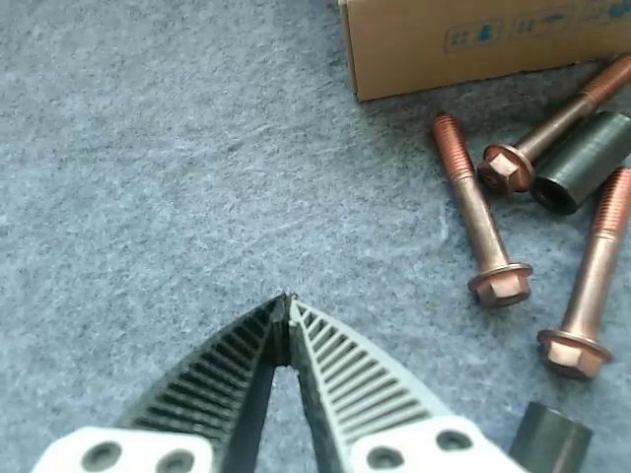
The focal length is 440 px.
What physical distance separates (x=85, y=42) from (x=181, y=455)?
21.8 centimetres

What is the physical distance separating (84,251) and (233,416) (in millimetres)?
129

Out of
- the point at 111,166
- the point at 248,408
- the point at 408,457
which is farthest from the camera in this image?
the point at 111,166

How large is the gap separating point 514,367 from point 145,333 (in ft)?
0.423

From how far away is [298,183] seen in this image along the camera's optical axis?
6.85 inches

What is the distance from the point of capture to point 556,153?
150mm

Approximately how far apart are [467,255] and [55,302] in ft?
0.523

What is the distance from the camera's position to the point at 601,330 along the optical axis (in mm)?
139

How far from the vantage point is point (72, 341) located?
0.172 meters

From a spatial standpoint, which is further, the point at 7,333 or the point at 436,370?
the point at 7,333

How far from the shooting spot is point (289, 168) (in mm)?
177

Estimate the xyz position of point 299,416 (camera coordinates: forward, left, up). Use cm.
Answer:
(14.8, 0.6, -6.0)

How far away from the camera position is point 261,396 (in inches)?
4.06

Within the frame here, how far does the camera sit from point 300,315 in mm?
117

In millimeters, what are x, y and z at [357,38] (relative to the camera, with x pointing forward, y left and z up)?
(150, -14, 66)

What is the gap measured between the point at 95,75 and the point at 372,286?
0.166 meters

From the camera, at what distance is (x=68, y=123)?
0.206 meters

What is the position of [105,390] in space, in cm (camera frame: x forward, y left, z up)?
(16.3, 7.7, -5.7)

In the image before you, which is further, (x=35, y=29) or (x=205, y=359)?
(x=35, y=29)

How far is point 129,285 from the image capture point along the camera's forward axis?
175 millimetres

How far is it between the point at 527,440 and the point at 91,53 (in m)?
0.241

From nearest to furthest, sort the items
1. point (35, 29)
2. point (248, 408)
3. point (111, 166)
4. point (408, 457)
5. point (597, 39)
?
point (408, 457)
point (248, 408)
point (597, 39)
point (111, 166)
point (35, 29)
